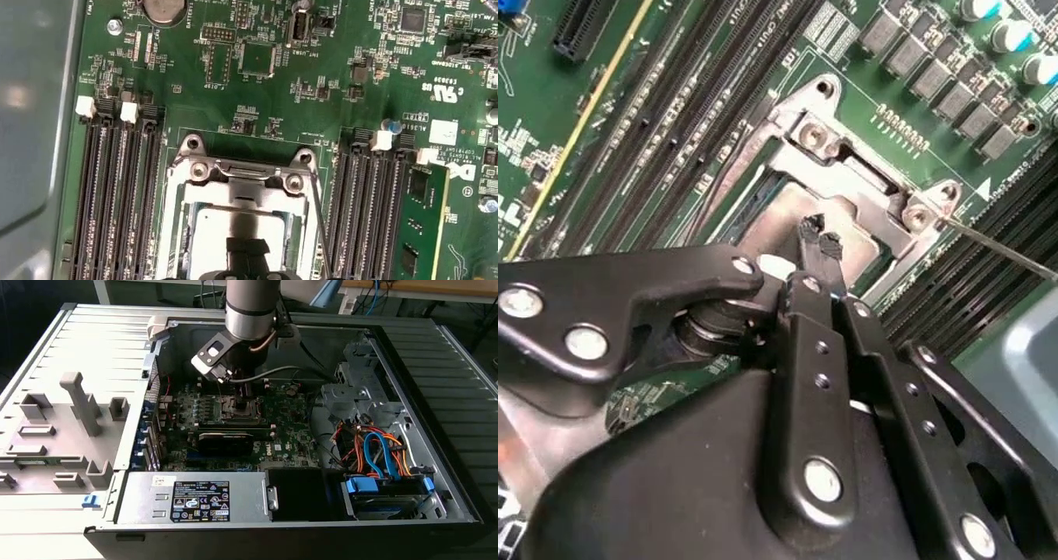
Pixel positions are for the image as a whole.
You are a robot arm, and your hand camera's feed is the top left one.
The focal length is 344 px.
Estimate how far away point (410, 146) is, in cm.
15.0
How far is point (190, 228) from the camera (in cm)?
16.8
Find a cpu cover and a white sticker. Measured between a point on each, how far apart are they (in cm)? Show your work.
Cpu cover: pixel (242, 174), depth ~ 16.6 cm
White sticker: pixel (444, 131), depth ~ 16.8 cm
Offset across the image ~ 10.2 cm
Depth offset = 16.8 - 16.6 = 0.2 cm
Straight-line distance = sqrt(offset across the image**2 + depth offset**2) = sqrt(10.2**2 + 0.2**2) = 10.2 cm
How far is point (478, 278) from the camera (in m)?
0.161
